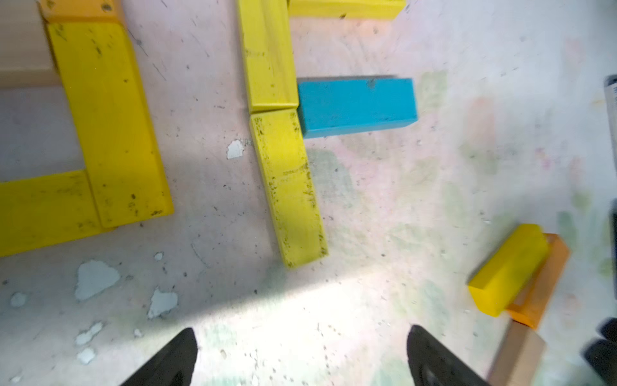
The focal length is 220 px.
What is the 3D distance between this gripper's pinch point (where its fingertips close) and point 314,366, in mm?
79

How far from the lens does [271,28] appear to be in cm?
12.9

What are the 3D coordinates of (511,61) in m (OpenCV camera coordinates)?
(0.207, -0.133, 0.213)

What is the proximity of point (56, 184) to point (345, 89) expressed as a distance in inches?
6.39

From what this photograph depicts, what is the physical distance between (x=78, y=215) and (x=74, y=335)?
0.061 meters

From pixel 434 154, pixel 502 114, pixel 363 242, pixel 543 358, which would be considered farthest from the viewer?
pixel 543 358

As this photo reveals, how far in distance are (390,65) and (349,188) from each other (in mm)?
98

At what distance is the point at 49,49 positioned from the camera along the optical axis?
10.1 cm

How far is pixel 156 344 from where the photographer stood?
0.124 metres

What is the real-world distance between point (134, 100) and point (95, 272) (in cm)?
8.7

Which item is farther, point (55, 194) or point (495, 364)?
point (495, 364)

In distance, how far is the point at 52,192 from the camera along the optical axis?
0.099 m

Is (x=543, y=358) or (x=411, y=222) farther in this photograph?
(x=543, y=358)

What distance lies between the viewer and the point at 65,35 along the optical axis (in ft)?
0.332

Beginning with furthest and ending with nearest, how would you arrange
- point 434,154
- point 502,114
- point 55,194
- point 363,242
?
point 502,114
point 434,154
point 363,242
point 55,194

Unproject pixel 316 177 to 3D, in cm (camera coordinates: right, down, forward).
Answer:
(1.0, -1.9, 15.3)

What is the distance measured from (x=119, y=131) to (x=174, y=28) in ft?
0.220

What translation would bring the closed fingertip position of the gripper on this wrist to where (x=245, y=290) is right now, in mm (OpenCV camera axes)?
(-36, 0, 43)

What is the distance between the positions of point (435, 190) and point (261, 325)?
0.169 metres

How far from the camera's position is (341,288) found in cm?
15.8

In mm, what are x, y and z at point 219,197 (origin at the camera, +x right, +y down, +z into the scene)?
(-51, -5, 134)

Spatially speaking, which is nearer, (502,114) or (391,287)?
(391,287)

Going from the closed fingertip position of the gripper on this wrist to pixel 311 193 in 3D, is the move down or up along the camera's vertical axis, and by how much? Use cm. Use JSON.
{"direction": "up", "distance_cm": 5.8}

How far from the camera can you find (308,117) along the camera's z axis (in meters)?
0.138

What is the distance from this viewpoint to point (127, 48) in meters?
0.109

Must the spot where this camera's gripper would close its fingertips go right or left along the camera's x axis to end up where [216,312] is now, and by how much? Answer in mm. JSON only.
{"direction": "left", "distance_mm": 52}

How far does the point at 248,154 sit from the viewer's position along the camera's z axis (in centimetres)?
13.9
